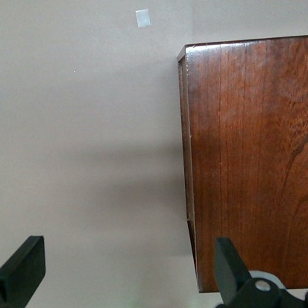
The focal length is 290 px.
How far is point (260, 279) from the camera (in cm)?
11.8
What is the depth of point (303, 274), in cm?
39.5
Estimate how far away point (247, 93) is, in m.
0.352
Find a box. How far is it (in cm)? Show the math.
Pixel: (288, 154)
Edge pixels: (280, 38), (291, 288)
Size in pixels = sqrt((291 - 280)**2 + (288 - 38)**2) = 250 px
Real size ~ 33.5 cm
Depth = focal length * real size / size in pixels = 290 * 33.5 / 250 = 38.9 cm
